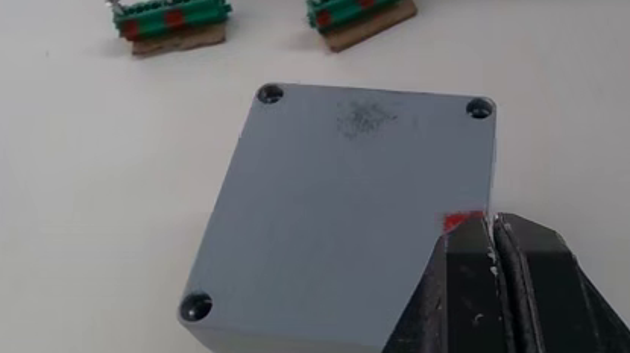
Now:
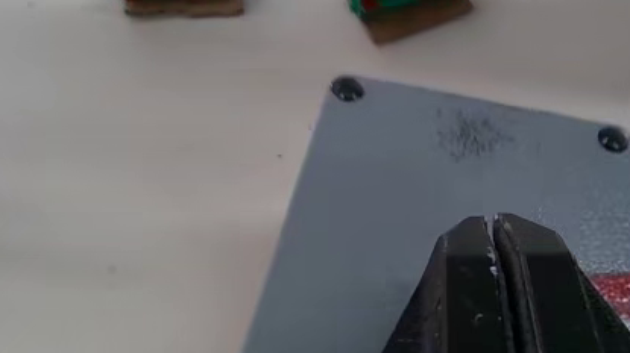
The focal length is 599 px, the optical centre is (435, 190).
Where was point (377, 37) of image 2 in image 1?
[333, 46]
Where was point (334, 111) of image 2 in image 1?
[258, 113]
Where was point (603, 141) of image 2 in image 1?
[473, 111]
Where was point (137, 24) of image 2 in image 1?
[140, 61]
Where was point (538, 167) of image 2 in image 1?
[415, 137]
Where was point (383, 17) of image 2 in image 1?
[337, 29]
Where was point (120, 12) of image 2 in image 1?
[128, 54]
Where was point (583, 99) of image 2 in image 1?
[514, 78]
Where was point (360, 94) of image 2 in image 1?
[281, 97]
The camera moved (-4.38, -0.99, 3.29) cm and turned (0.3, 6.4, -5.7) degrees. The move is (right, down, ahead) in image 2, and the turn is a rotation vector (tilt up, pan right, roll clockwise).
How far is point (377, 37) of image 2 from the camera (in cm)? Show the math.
In image 1: (333, 46)
Lens distortion: small
Without the rotation = (333, 46) rotated by (-0.3, -6.4, 5.7) degrees = (278, 33)
Disparity in x = 278 − 377 = -99 px
Pixels from centre = 278 − 435 = -157 px
Depth = (focal length × move right − pixels from centre × move ahead) ÷ disparity = (599 × (-4.38) − (-157) × 3.29) ÷ (-99) = (-2623.62 − (-516.53)) ÷ (-99) = -2107.09 ÷ (-99) = 21.3 cm
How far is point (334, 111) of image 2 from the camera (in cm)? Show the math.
In image 1: (258, 113)
Lens distortion: small
Without the rotation = (258, 113) rotated by (-0.3, -6.4, 5.7) degrees = (192, 92)
Disparity in x = 192 − 334 = -142 px
Pixels from centre = 192 − 435 = -243 px
Depth = (focal length × move right − pixels from centre × move ahead) ÷ disparity = (599 × (-4.38) − (-243) × 3.29) ÷ (-142) = (-2623.62 − (-799.47)) ÷ (-142) = -1824.15 ÷ (-142) = 12.8 cm
